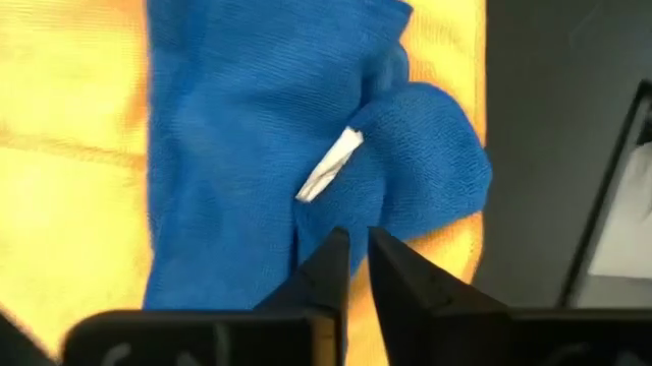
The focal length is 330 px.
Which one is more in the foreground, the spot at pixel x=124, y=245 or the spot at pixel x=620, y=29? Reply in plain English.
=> Between the spot at pixel x=124, y=245 and the spot at pixel x=620, y=29, the one that comes first in depth is the spot at pixel x=124, y=245.
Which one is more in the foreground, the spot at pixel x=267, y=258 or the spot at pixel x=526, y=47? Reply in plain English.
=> Between the spot at pixel x=267, y=258 and the spot at pixel x=526, y=47, the one that comes first in depth is the spot at pixel x=267, y=258.
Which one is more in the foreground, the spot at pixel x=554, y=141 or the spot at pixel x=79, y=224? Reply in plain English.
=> Between the spot at pixel x=554, y=141 and the spot at pixel x=79, y=224, the one that comes first in depth is the spot at pixel x=79, y=224.
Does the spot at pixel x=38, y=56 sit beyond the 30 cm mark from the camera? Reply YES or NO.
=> NO.
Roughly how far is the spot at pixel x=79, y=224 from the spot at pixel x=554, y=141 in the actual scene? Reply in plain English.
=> The distance from the spot at pixel x=79, y=224 to the spot at pixel x=554, y=141 is 24.1 cm.
